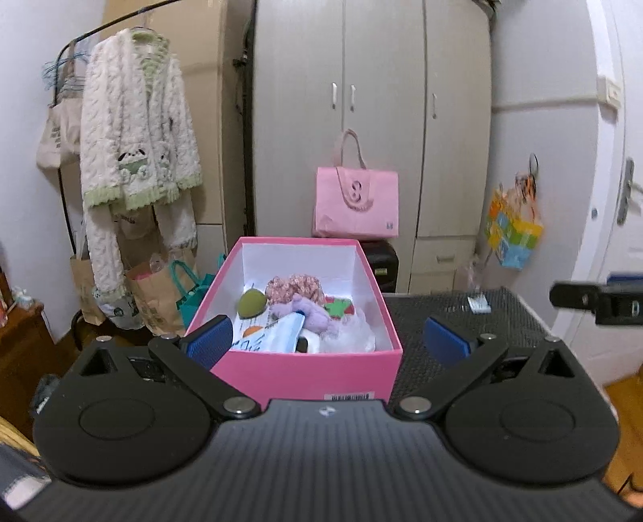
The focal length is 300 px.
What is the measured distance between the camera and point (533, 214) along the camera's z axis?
0.898 metres

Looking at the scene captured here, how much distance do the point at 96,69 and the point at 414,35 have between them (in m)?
1.197

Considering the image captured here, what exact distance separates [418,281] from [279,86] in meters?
1.081

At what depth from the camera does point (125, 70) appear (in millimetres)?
679

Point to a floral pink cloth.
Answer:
(292,287)

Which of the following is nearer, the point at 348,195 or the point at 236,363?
the point at 236,363

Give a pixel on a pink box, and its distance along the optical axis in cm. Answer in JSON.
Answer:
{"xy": [305, 373], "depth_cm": 25.3}

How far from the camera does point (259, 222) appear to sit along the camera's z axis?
1225 millimetres

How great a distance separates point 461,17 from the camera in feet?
3.114

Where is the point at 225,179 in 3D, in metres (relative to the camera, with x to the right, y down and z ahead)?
(-0.450, -0.312, 1.289)

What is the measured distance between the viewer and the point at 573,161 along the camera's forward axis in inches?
26.88

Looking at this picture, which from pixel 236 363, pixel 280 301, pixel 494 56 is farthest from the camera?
pixel 494 56

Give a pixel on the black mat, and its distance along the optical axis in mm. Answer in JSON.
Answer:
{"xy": [463, 312], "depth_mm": 498}

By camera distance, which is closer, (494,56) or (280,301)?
(280,301)

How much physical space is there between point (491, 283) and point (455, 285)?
0.218 meters

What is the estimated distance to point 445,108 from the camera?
111.7 cm

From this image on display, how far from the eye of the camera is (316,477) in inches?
1.53

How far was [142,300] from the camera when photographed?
102.2cm

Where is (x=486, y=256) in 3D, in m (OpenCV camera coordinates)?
(0.772, 0.042, 1.293)

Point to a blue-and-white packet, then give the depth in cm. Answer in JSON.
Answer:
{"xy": [277, 337], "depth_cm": 30.4}

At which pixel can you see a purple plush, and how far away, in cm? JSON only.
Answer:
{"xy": [310, 311], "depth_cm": 34.9}

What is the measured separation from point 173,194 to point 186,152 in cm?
17.4
